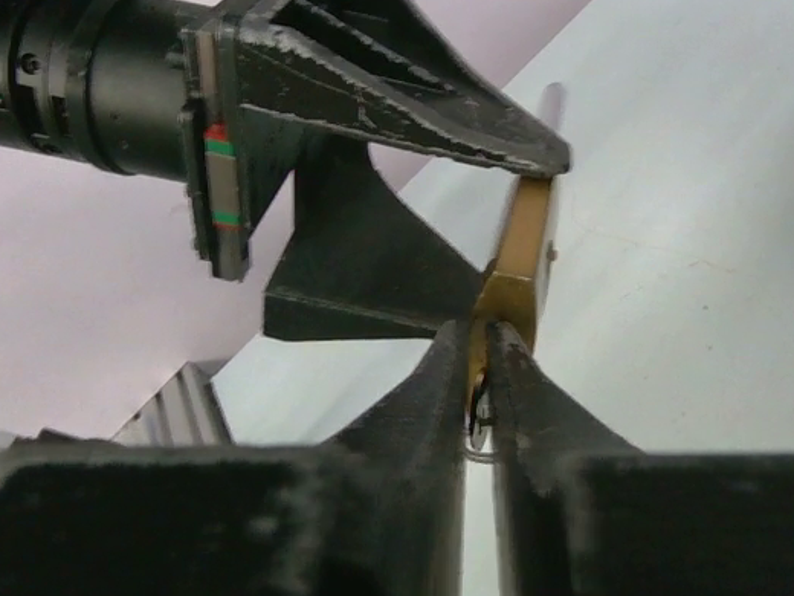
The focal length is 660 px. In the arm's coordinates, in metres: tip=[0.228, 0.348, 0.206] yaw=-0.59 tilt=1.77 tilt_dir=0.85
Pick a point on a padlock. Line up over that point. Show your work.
Padlock: at (527, 251)
Where the gripper would land: below the image
Offset right in the image ≈ 0.019 m
Offset up in the image ≈ 0.010 m
Image right, in the arm's axes = (cos(yaw), sin(yaw)) = (cos(-0.59), sin(-0.59)) = (0.831, -0.556)
Image up, in the arm's axes = (-sin(yaw), cos(yaw)) = (0.556, 0.831)
Move = offset right × image right + offset up × image up = 0.019 × (0.831, -0.556) + 0.010 × (0.556, 0.831) = (0.021, -0.002) m
Target = tip + move = (0.228, 0.348) + (0.021, -0.002) = (0.249, 0.346) m
Distance to move = √(0.021² + (-0.002)²) = 0.021 m
Lined up already (within 0.02 m)? 0.021 ≥ 0.02, so no
